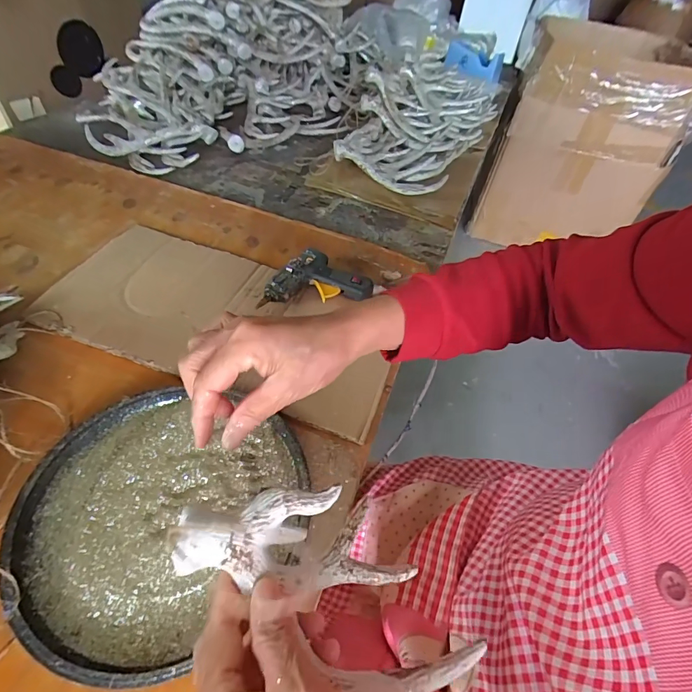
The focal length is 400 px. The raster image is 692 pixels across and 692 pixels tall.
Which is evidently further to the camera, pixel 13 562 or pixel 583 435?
pixel 583 435

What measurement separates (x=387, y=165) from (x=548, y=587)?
77.9 cm

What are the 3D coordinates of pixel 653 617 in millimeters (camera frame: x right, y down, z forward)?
(140, 124, 180)

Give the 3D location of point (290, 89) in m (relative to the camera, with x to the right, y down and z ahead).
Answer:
(-0.142, -0.653, 1.007)

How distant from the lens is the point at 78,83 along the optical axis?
1.194m

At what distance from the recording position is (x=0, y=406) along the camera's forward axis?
35.8cm

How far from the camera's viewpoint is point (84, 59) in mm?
1177

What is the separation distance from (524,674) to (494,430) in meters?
1.119

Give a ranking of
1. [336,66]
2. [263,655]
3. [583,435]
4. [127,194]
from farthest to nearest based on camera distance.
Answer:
[583,435] > [336,66] > [127,194] > [263,655]

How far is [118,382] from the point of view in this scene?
1.392 ft

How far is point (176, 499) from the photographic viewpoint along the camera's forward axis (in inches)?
13.59

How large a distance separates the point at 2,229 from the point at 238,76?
0.678m

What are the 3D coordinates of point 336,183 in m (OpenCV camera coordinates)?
(-0.019, -0.327, 0.797)

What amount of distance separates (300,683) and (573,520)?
209 millimetres

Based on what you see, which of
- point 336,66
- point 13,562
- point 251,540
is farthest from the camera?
point 336,66

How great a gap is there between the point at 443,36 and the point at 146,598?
2148 millimetres

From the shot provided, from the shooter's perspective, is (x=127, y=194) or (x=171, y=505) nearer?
(x=171, y=505)

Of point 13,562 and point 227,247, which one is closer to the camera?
point 13,562

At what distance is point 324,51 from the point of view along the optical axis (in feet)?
3.358

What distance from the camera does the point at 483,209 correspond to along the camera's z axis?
178.8cm

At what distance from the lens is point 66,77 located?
117.1 cm

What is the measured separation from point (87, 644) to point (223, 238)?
0.501 meters

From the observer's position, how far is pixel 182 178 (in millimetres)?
753
